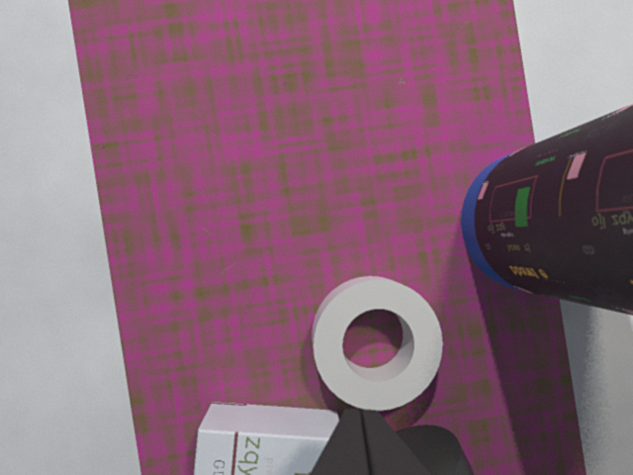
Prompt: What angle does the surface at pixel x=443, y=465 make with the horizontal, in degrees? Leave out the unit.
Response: 90

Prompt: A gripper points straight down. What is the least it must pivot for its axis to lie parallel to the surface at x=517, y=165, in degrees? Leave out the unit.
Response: 0

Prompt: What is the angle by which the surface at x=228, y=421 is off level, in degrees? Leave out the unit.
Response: 90

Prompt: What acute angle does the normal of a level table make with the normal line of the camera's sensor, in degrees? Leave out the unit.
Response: 3

